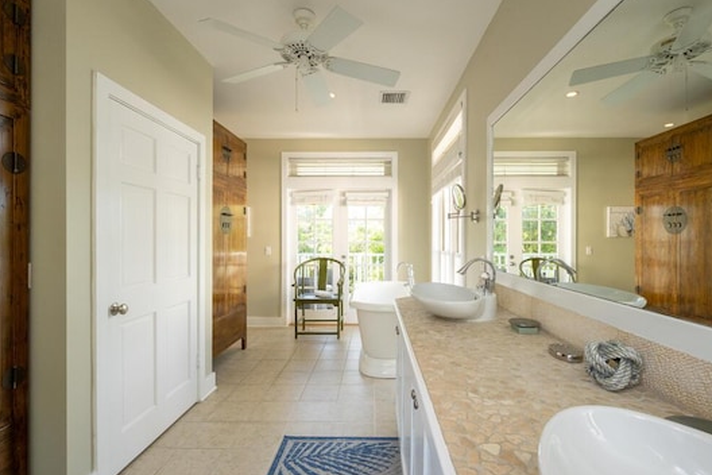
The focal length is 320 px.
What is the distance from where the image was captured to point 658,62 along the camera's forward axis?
0.83 m

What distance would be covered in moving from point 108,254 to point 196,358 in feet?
3.86

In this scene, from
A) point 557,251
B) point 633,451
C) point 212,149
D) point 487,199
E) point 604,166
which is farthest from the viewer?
point 212,149

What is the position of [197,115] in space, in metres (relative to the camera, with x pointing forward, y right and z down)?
(2.54, -1.21, -0.94)

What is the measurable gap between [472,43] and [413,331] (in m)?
2.12

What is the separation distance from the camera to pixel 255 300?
4.72 m

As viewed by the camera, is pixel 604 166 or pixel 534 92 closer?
pixel 604 166

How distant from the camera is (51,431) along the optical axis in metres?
1.49

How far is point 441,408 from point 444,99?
320 cm

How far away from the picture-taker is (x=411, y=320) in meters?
1.56

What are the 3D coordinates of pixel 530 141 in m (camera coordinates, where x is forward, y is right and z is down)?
(1.53, 0.85, -0.47)

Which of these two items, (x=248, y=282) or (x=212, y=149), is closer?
(x=212, y=149)

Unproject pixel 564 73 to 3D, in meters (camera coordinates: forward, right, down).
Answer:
(1.25, 0.83, -0.65)

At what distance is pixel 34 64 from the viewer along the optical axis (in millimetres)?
1496

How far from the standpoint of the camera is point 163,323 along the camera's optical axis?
216cm

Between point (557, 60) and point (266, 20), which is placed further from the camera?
point (266, 20)

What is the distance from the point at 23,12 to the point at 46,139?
21.0 inches

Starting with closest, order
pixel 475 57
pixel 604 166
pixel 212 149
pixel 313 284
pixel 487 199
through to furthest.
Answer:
1. pixel 604 166
2. pixel 487 199
3. pixel 475 57
4. pixel 212 149
5. pixel 313 284

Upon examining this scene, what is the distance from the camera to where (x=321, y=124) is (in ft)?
13.4

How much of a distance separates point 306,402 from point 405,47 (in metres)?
2.80

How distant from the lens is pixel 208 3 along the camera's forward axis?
2.02 m

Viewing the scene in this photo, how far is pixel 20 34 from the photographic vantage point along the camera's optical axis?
1.45m

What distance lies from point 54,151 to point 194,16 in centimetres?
128
